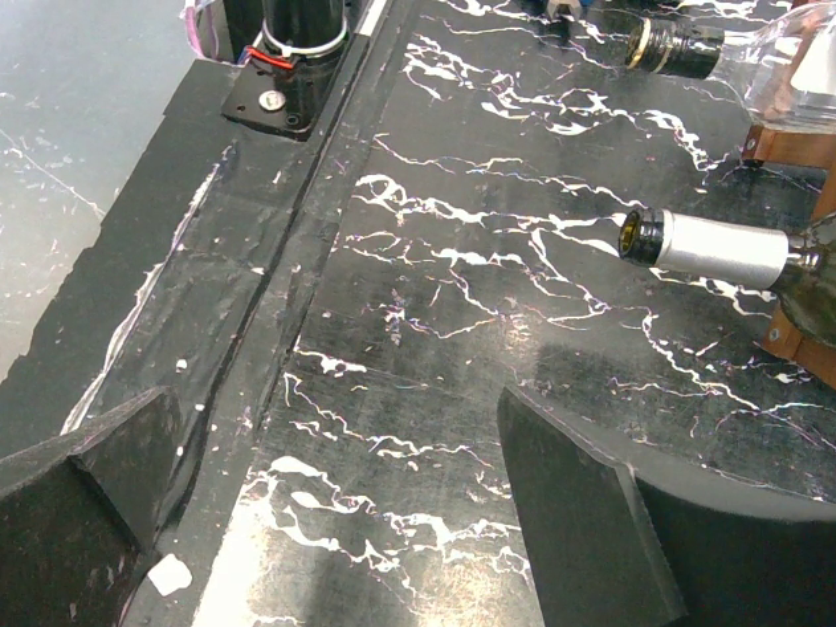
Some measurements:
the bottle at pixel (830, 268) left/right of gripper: Right
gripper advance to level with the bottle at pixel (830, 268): 104 mm
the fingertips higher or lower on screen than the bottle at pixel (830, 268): Lower
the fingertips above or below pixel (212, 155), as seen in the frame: Below
